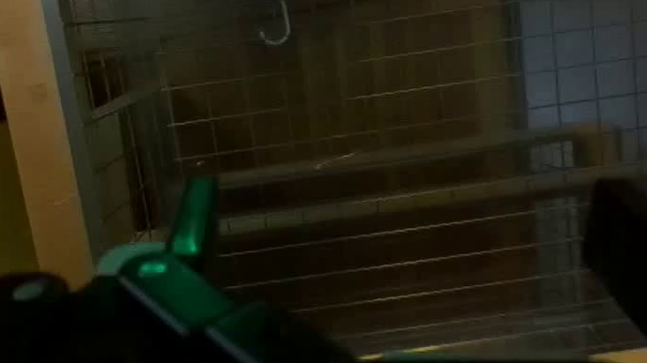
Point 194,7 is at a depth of 60.6 cm.
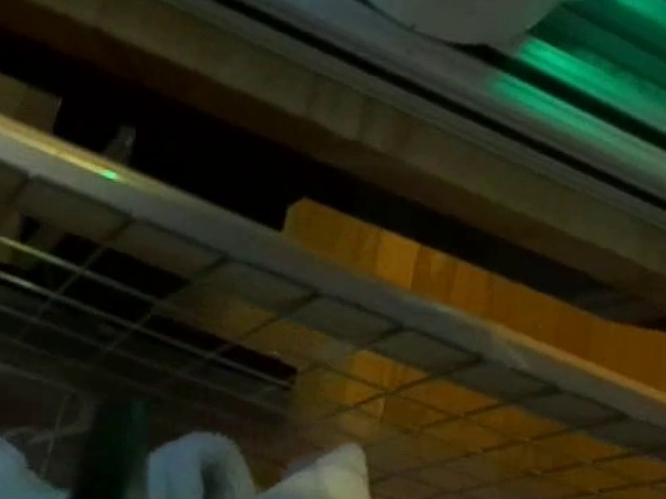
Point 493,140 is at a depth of 45.1 cm.
